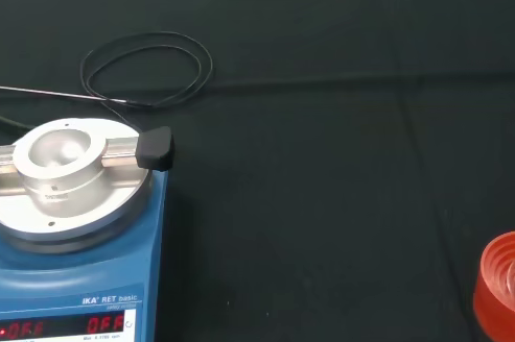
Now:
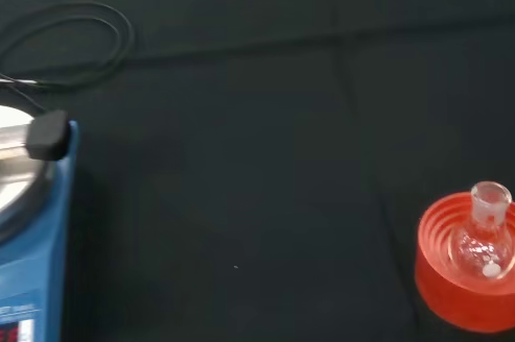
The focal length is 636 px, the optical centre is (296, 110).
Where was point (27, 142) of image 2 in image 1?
[137, 152]
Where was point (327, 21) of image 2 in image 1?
[391, 64]
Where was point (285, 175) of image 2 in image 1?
[352, 202]
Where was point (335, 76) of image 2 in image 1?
[399, 116]
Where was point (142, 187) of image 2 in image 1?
[222, 202]
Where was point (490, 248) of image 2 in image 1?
out of view
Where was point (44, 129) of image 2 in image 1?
[152, 143]
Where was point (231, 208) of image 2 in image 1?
[303, 228]
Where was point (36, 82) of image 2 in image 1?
[126, 102]
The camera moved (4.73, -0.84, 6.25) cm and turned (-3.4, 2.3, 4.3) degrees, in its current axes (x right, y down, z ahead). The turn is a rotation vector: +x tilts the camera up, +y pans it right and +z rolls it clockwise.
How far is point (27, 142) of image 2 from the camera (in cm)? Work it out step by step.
Match in image 1: (137, 152)
Lens distortion: small
Without the rotation = (137, 152) rotated by (3.4, -2.3, -4.3) degrees = (112, 127)
Shift in x = 112 − 27 = 85 px
Pixels from centre = 112 − 296 = -184 px
Depth = (focal length × move right − pixels from centre × move ahead) ÷ shift = (636 × 4.73 − (-184) × 6.25) ÷ 85 = (3008.28 − (-1150)) ÷ 85 = 4158.28 ÷ 85 = 48.9 cm
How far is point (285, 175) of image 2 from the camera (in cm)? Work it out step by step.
Match in image 1: (352, 202)
Lens distortion: small
Without the rotation = (352, 202) rotated by (3.4, -2.3, -4.3) degrees = (331, 160)
Shift in x = 331 − 285 = 46 px
Pixels from centre = 331 − 296 = 35 px
Depth = (focal length × move right − pixels from centre × move ahead) ÷ shift = (636 × 4.73 − 35 × 6.25) ÷ 46 = (3008.28 − 218.75) ÷ 46 = 2789.53 ÷ 46 = 60.6 cm
